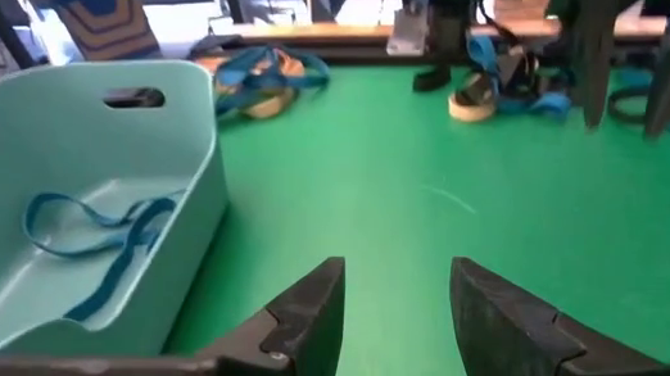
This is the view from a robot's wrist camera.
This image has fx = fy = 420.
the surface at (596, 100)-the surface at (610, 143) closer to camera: the surface at (596, 100)
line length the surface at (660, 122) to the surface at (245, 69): 44 centimetres
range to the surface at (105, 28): 275 centimetres
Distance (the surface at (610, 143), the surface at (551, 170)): 8 centimetres
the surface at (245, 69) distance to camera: 53 centimetres
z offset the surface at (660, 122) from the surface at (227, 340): 15 centimetres
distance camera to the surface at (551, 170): 38 centimetres
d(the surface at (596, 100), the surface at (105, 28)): 314 centimetres
